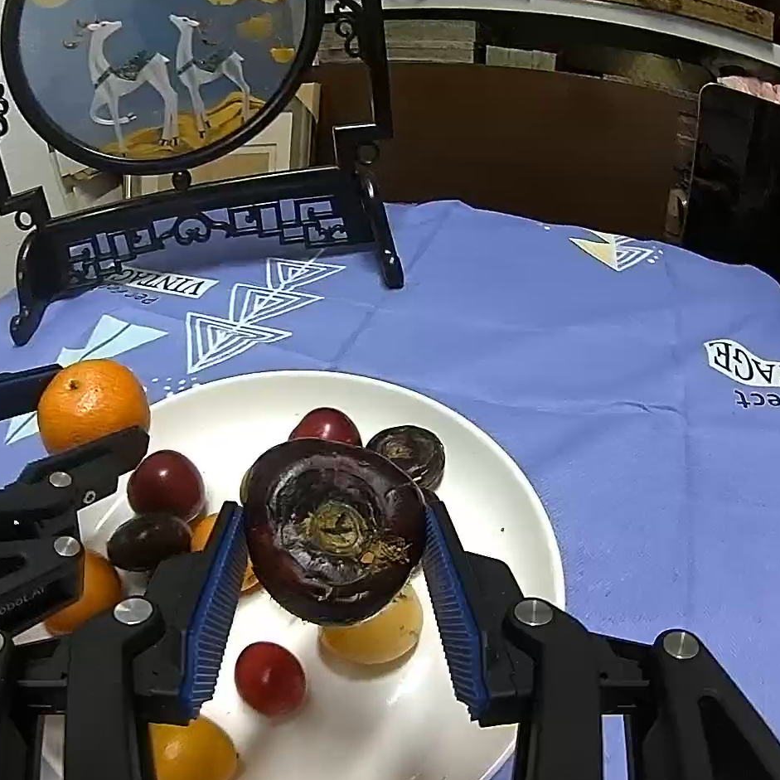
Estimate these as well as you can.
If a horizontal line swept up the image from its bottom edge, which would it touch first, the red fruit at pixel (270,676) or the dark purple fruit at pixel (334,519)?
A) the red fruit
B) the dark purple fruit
A)
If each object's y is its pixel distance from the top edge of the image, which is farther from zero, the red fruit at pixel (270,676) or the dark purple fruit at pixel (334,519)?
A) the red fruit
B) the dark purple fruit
A)
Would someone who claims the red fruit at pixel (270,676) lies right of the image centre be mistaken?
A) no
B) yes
B)
